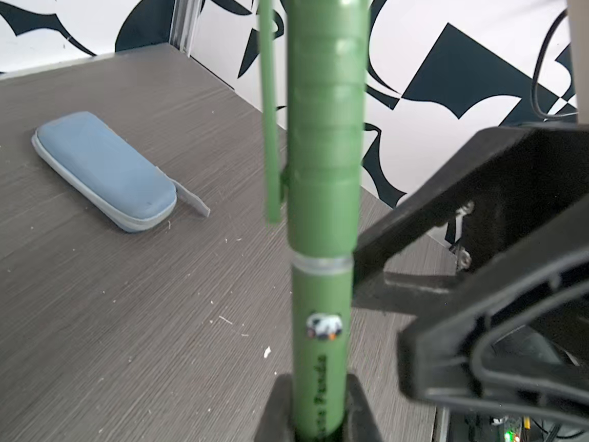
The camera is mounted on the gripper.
If a grasp were aimed at the exact centre of this view, on which side of the pale blue case at (x=131, y=191) would the gripper close, right or left? -> Right.
Sliding the pale blue case at (x=131, y=191) straight sideways out of the frame, which way is the shorter trip, right or left? -> Left.
